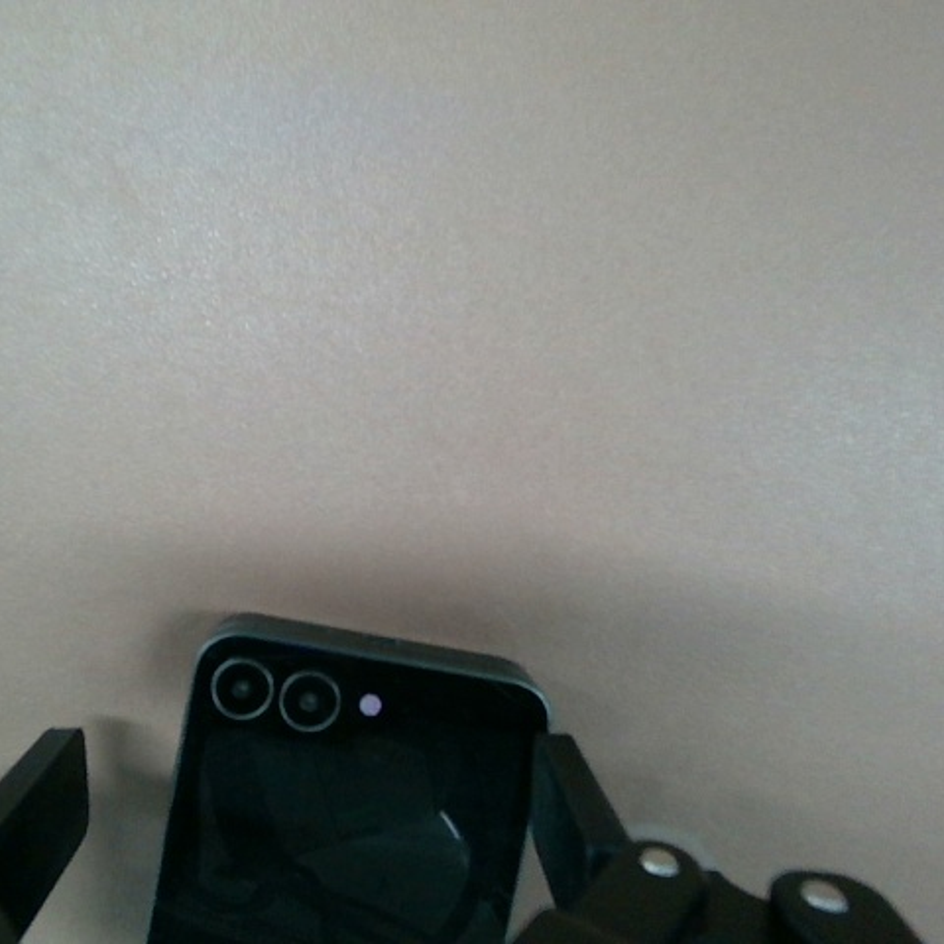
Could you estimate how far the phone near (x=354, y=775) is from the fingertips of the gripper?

roughly 1.5 centimetres

